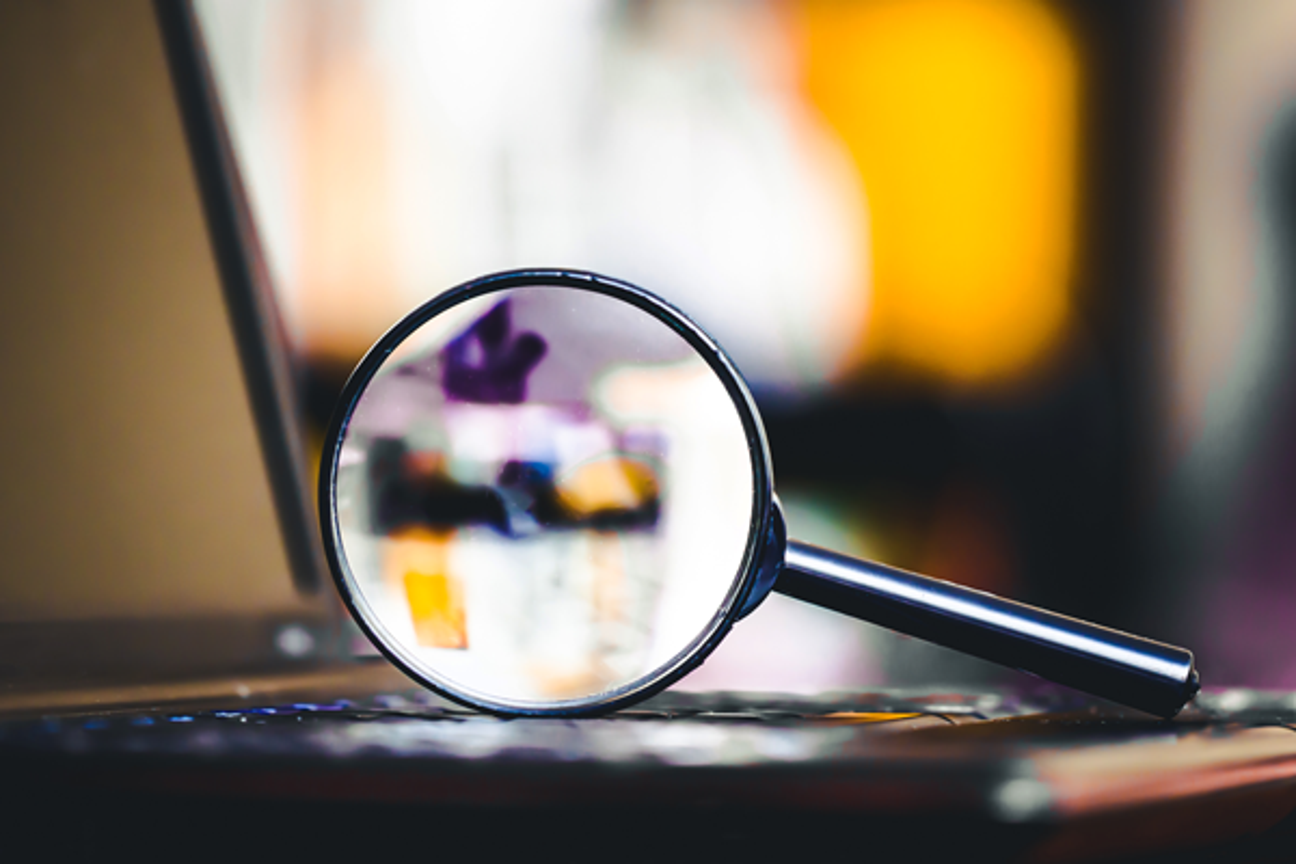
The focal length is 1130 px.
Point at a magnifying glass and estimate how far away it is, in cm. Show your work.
Location: (612, 510)
Edges: (333, 433), (1195, 685)
Apparent span = √((1195 − 333)² + (685 − 433)²) = 898 px
Physical span ≈ 14.9 cm
Distance from the camera = focal length × physical span ÷ apparent span = 1130 × 14.9 ÷ 898 = 18.7 cm
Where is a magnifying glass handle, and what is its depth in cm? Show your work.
Location: (994, 627)
Edges: (787, 567), (1197, 687)
Apparent span = √((1197 − 787)² + (687 − 567)²) = 427 px
Physical span ≈ 6.6 cm
Distance from the camera = focal length × physical span ÷ apparent span = 1130 × 6.6 ÷ 427 = 17.5 cm
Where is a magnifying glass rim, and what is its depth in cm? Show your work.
Location: (748, 551)
Edges: (329, 430), (761, 556)
Apparent span = √((761 − 329)² + (556 − 430)²) = 450 px
Physical span ≈ 6.7 cm
Distance from the camera = focal length × physical span ÷ apparent span = 1130 × 6.7 ÷ 450 = 16.8 cm
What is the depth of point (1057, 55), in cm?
22.7
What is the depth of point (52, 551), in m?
0.208
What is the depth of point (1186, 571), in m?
0.228
